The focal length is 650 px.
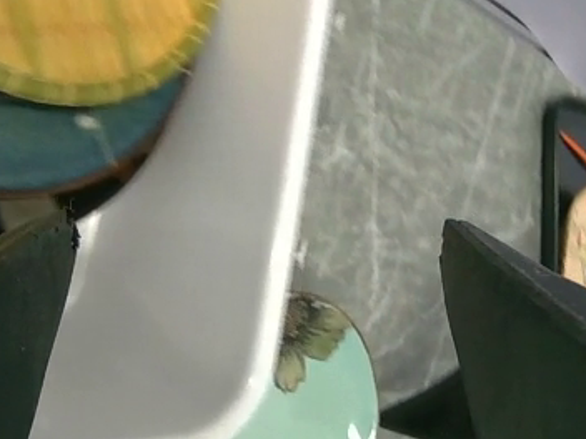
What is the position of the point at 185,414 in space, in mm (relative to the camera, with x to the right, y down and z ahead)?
(-43, 77, 266)

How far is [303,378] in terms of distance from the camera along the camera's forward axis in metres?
0.461

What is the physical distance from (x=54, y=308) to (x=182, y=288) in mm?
178

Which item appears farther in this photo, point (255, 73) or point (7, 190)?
point (255, 73)

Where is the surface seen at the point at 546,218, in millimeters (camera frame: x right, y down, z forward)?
(301, -2, 781)

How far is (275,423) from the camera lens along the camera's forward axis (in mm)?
449

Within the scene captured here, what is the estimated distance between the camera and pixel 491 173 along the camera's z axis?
70.9cm

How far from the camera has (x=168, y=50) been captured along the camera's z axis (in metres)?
0.305

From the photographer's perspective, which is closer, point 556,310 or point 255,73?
point 556,310

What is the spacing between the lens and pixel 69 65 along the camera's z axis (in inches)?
10.63

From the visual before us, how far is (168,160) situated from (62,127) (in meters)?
0.067

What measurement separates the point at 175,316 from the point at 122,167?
7.6cm

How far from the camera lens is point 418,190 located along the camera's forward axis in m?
0.622

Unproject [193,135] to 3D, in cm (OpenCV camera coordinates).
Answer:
(-5.0, -4.3, 32.6)

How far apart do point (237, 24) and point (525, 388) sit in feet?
0.846

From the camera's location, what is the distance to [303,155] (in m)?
0.291

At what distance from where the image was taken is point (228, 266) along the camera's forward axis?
296 millimetres

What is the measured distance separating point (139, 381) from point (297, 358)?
0.178 meters

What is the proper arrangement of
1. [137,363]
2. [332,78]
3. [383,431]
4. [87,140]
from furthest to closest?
[383,431] > [332,78] > [137,363] > [87,140]

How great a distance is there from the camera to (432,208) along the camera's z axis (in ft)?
2.093

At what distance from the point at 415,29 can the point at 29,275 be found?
21.59 inches

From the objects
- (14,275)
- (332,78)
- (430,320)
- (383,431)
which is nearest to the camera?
(14,275)
